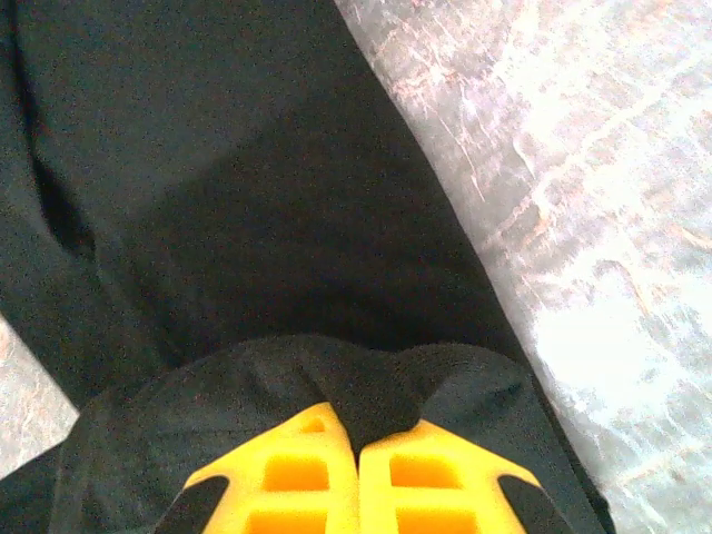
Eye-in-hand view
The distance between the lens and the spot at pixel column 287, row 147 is 0.164 metres.
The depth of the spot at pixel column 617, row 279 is 0.155 metres.
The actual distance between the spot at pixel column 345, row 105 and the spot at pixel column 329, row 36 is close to 0.023 metres.
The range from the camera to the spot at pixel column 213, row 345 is 0.204 metres.
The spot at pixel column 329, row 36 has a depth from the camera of 0.149 metres.
